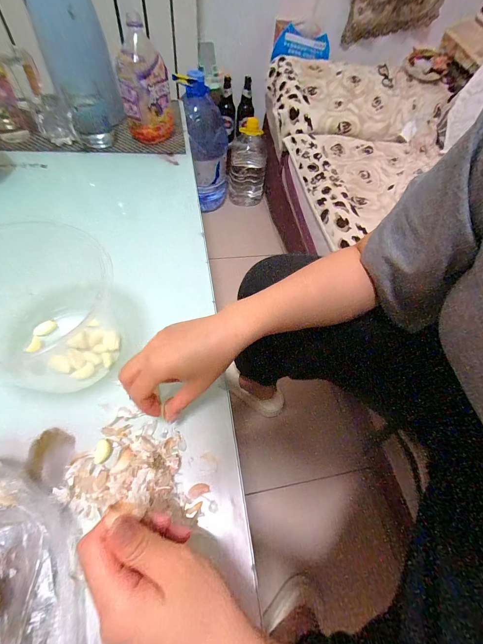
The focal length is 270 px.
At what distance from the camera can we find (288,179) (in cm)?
98.2

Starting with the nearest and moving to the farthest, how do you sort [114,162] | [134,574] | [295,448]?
1. [134,574]
2. [114,162]
3. [295,448]

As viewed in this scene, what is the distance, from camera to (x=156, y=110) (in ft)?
1.95

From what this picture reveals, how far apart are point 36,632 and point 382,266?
45.9cm

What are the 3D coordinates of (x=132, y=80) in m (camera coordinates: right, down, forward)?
(-0.217, -0.480, 0.538)

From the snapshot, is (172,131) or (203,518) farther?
(172,131)

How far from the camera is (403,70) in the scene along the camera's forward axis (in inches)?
40.55

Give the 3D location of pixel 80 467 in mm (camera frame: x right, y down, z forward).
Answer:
(-164, 148, 277)

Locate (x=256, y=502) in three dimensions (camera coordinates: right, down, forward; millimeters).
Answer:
(36, 444, 668)

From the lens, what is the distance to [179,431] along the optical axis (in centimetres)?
30.8

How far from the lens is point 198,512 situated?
0.27 metres

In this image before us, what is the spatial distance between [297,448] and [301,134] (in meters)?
0.97

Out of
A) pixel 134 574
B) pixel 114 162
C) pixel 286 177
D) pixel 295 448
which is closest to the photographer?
pixel 134 574

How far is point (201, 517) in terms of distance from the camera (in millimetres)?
269

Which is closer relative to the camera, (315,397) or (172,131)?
(172,131)

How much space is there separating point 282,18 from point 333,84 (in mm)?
289

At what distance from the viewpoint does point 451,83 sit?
38.99 inches

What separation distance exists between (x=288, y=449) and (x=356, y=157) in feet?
2.96

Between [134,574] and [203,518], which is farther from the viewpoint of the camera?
[203,518]

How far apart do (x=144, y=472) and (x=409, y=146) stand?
1258 mm

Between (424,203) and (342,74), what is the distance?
3.422 feet

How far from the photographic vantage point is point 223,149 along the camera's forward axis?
3.901 feet

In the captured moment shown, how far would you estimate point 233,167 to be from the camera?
1.16 m
